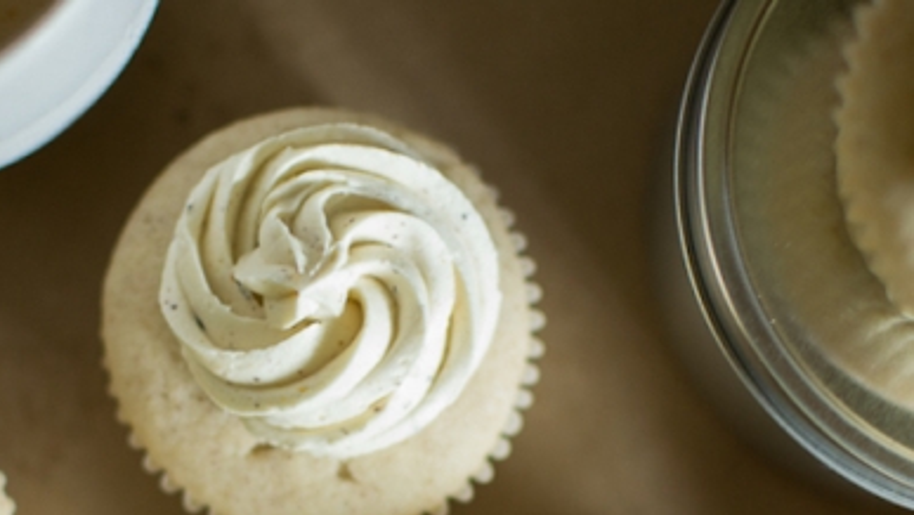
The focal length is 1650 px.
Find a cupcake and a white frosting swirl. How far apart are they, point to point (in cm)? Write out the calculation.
Cupcake: pixel (320, 327), depth: about 23.6 cm
White frosting swirl: pixel (331, 289), depth: about 23.2 cm
Gap in the image plane: about 0.5 cm
Depth gap = 23.6 - 23.2 = 0.4 cm
Total distance = sqrt(gap in the image plane^2 + depth gap^2) = sqrt(0.5^2 + 0.4^2) = 0.6 cm
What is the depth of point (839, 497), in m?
0.269
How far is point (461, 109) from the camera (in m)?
0.279
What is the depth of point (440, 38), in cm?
28.0
